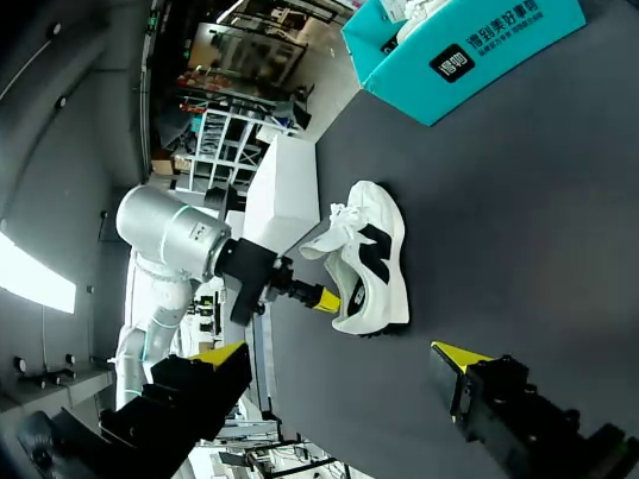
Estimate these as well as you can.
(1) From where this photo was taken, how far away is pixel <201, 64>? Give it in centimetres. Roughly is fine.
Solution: Estimated at 386 cm.
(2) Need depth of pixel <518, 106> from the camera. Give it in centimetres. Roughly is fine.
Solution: Looks like 23 cm.
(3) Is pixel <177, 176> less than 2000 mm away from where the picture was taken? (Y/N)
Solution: N
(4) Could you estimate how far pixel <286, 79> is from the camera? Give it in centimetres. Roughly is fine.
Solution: 476 cm, roughly.
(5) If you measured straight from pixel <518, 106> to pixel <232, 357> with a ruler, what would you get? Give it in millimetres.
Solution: Approximately 422 mm.
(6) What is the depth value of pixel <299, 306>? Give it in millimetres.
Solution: About 771 mm from the camera.
